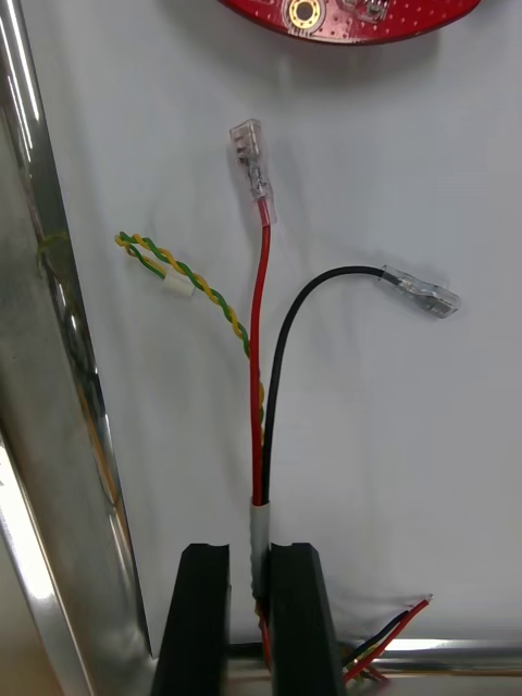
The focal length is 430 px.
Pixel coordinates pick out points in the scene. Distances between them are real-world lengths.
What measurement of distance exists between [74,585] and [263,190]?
126mm

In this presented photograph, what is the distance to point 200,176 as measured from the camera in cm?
10.6

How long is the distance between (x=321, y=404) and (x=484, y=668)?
0.409ft

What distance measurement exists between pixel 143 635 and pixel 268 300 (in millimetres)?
140

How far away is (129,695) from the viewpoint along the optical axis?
0.152m

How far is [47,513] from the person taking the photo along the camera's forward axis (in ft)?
0.382

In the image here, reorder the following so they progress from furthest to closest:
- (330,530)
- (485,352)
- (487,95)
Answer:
1. (330,530)
2. (485,352)
3. (487,95)

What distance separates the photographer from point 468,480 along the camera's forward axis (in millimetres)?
136

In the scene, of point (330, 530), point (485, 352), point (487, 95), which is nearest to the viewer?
point (487, 95)

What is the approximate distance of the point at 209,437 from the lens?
13.3 cm

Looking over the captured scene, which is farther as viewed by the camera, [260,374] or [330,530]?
[330,530]

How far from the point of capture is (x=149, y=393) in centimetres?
12.8

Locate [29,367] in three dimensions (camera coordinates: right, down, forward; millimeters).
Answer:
(-56, 5, 108)

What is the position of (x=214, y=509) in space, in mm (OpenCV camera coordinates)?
(-12, 54, 143)

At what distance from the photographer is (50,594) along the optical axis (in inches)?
4.79

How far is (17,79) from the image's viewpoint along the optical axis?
97mm

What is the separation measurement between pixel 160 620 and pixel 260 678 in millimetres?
44

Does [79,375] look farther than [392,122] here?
Yes

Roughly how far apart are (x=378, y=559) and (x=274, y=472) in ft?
0.170

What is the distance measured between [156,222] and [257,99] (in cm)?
3.8

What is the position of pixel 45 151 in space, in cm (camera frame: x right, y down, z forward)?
(-5.1, -4.8, 10.4)

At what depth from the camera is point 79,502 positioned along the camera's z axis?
0.419ft

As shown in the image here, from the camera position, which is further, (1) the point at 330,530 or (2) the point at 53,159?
(1) the point at 330,530
